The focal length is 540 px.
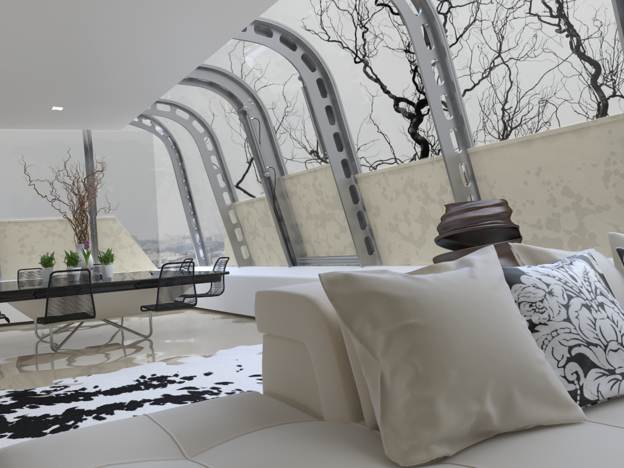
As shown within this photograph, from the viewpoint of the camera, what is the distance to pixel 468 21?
4264mm

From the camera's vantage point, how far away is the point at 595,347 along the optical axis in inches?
62.2

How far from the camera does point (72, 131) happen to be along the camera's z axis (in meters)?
8.80

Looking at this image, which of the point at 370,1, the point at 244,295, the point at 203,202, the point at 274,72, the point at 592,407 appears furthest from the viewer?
the point at 203,202

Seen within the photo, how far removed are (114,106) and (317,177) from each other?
276 cm

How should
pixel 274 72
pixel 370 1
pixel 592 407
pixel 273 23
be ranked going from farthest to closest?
pixel 274 72, pixel 273 23, pixel 370 1, pixel 592 407

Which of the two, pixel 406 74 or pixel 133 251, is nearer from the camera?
pixel 406 74

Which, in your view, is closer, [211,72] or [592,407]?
[592,407]

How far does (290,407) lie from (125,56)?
4.41 meters

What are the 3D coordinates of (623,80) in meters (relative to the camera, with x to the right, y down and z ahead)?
(2.03, -1.00, 3.52)

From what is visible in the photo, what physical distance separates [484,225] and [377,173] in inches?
87.3

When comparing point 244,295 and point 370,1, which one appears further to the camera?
point 244,295

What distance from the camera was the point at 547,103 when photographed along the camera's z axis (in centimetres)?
398

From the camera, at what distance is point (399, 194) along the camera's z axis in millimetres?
5431

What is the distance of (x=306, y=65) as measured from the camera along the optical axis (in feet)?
18.5

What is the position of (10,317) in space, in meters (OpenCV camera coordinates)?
(-4.85, 1.35, 8.68)

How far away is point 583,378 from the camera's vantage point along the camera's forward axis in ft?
5.05

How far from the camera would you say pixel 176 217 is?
9.90 m

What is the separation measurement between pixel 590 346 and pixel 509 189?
300cm

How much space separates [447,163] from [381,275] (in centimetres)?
321

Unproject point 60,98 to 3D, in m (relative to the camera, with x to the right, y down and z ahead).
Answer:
(-2.95, -1.59, 6.34)

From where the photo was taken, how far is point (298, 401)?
72.9 inches

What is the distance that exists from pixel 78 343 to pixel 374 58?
4712mm
